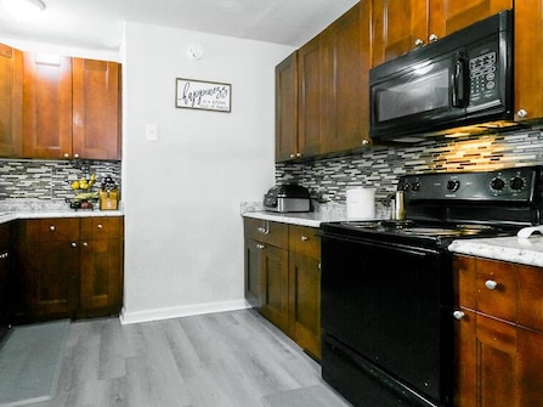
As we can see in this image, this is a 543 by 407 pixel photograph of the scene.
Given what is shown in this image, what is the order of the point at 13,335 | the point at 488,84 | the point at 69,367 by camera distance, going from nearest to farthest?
1. the point at 488,84
2. the point at 69,367
3. the point at 13,335

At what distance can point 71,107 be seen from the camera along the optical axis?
306 centimetres

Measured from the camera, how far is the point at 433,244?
136cm

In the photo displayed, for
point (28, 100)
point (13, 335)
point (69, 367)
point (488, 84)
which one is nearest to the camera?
point (488, 84)

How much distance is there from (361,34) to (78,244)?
250cm

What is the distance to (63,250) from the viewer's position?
9.04 ft

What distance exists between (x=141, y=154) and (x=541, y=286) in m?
2.64

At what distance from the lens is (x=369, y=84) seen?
2208 millimetres

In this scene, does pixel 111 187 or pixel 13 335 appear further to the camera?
pixel 111 187

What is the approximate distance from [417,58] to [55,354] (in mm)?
2662

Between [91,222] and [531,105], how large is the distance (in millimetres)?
2797

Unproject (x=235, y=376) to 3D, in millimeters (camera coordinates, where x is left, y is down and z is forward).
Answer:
(209, 969, 2015)

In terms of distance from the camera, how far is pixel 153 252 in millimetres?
2947

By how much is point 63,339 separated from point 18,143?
1639 mm

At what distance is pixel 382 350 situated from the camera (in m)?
1.55

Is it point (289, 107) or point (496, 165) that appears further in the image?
point (289, 107)

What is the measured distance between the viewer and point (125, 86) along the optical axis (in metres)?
2.89

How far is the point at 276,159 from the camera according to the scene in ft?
11.2

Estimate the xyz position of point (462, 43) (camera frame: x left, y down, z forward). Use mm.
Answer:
(-813, -687, 1696)

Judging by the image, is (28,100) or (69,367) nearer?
(69,367)

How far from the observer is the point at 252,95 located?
3.35m

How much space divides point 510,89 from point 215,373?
1.94 metres

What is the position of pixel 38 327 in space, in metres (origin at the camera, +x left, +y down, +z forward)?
(1.77, 0.94, 2.62)
